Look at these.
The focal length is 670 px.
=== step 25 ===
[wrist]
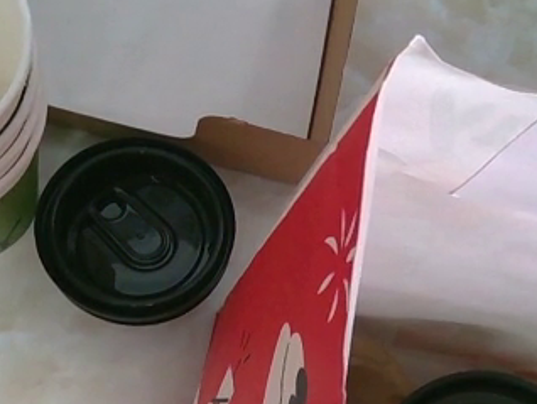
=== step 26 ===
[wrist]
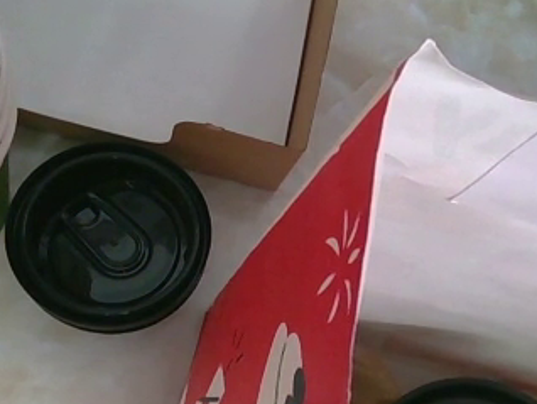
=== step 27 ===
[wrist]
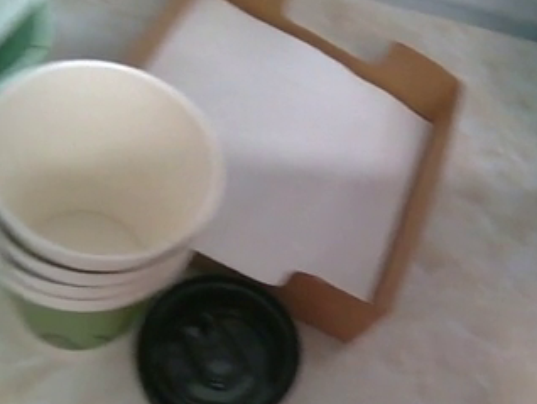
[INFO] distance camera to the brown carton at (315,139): 480 mm.
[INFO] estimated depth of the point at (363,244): 451 mm.
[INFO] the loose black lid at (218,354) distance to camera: 374 mm.
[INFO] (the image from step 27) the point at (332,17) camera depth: 567 mm.
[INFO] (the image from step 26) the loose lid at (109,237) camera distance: 326 mm.
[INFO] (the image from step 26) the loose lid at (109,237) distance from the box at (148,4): 136 mm.
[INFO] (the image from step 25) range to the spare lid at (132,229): 331 mm.
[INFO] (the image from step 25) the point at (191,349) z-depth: 337 mm.
